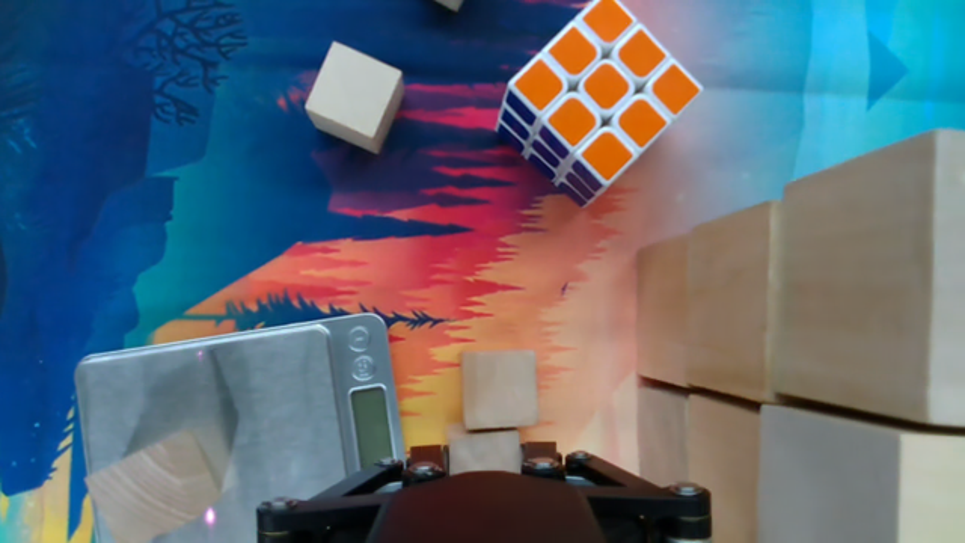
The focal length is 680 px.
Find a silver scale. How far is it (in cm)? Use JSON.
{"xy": [257, 406], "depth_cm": 28.3}
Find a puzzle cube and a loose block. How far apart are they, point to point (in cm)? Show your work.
Puzzle cube: pixel (602, 94), depth ≈ 26.2 cm
Loose block: pixel (356, 95), depth ≈ 27.9 cm
Offset across the image ≈ 9.8 cm
Depth offset = 27.9 - 26.2 = 1.7 cm
Straight-line distance = √(offset across the image² + depth offset²) = √(9.8² + 1.7²) = 9.9 cm
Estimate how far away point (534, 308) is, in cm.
31.0
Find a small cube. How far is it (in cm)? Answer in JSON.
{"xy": [483, 448], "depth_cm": 27.1}
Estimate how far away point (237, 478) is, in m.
0.281
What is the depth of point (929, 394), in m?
0.135
